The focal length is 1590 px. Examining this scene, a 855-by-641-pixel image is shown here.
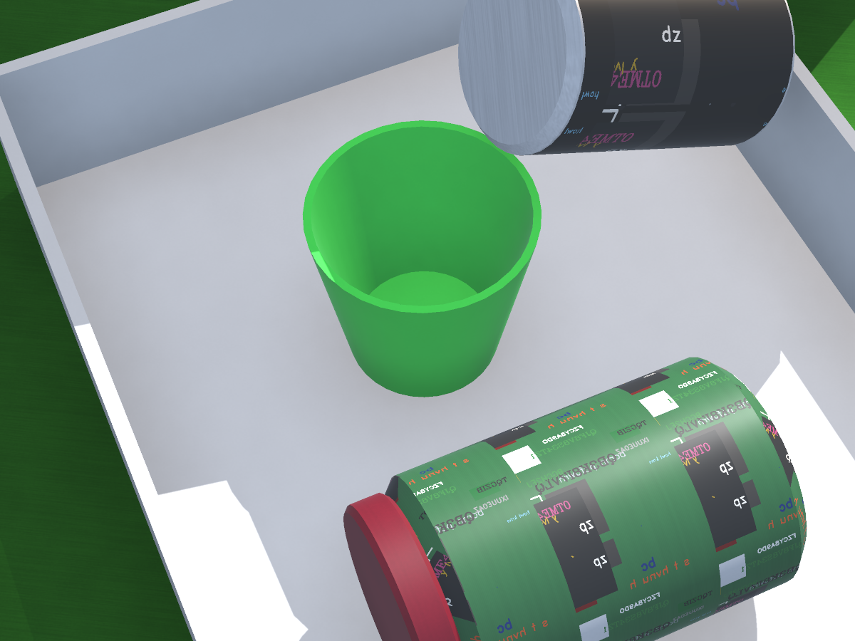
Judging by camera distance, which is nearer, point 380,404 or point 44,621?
point 44,621

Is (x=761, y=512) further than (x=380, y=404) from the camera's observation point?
No

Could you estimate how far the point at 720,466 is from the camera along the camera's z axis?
0.520 meters

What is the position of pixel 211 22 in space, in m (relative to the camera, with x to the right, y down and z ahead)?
(-0.089, -0.123, 0.654)

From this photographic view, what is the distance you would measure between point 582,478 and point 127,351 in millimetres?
217

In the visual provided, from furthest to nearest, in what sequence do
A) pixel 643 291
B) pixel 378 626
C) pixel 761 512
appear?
pixel 643 291 > pixel 378 626 > pixel 761 512

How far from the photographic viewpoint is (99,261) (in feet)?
2.189

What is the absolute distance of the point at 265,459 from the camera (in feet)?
2.022

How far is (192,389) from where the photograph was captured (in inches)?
24.93

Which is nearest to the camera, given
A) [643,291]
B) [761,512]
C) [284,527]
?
[761,512]

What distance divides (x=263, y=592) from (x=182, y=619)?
0.031m

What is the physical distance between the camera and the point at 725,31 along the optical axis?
580 mm

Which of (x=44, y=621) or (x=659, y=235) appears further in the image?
(x=659, y=235)

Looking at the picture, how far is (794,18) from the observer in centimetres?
74.3

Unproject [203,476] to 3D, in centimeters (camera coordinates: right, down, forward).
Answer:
(-8.6, 6.0, 61.2)

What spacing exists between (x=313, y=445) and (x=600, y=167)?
181 millimetres

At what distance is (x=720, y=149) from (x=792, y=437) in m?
0.144

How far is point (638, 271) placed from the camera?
0.663 metres

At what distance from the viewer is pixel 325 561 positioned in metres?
0.593

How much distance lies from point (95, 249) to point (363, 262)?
11.9cm

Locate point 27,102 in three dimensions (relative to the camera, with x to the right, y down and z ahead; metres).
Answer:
(-0.162, -0.088, 0.646)

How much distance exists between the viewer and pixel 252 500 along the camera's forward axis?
1.991 ft

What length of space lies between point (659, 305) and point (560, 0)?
6.19 inches
